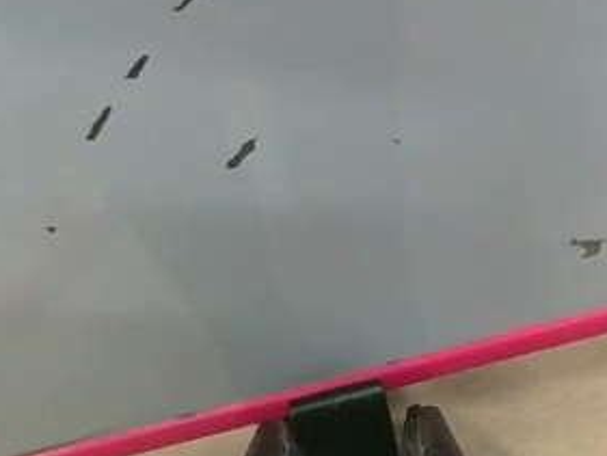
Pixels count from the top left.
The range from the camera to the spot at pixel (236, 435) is 6 in.
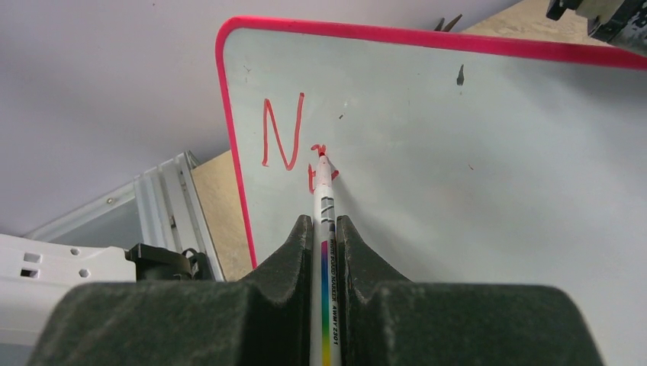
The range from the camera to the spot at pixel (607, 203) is 5 in.
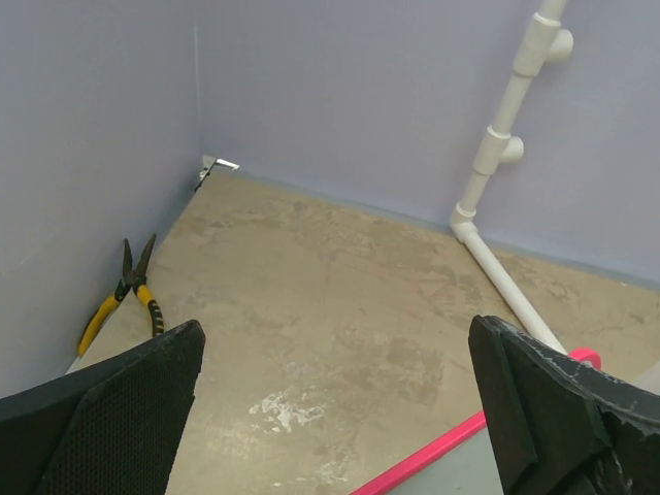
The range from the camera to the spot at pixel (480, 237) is 26 in.
